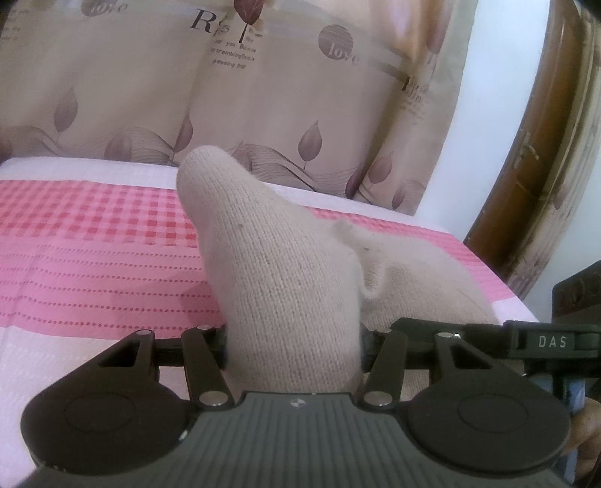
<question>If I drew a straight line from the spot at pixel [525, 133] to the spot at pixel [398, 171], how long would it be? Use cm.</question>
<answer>70.3 cm.</answer>
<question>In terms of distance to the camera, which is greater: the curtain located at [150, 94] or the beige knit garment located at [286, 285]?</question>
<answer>The curtain.</answer>
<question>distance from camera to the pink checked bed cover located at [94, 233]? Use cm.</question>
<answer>26.6 cm.</answer>
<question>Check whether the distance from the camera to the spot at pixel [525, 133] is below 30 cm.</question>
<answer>No.</answer>
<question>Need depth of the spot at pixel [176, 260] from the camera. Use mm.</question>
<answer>284 mm.</answer>
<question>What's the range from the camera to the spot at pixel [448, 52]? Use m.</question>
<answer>0.498 m.</answer>
